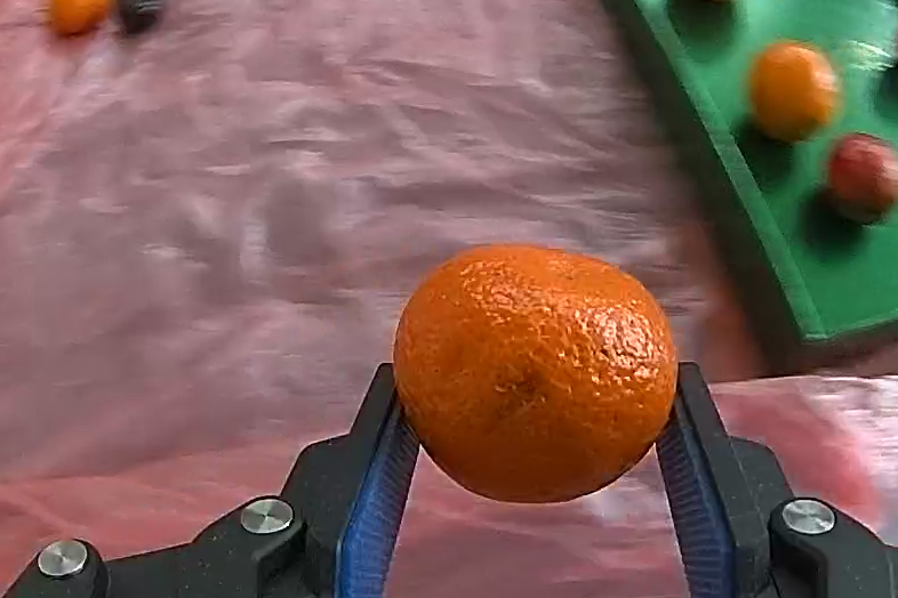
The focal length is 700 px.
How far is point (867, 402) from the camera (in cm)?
19.4
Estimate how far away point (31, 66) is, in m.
0.30
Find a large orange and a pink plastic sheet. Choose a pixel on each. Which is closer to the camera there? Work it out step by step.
Large orange: at (530, 361), depth ≈ 9.0 cm
Pink plastic sheet: at (61, 289), depth ≈ 22.4 cm
Compare the depths: 9.0 < 22.4
Closer to the camera: large orange
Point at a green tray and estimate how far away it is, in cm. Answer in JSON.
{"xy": [823, 284], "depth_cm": 24.3}
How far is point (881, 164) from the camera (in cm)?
24.2
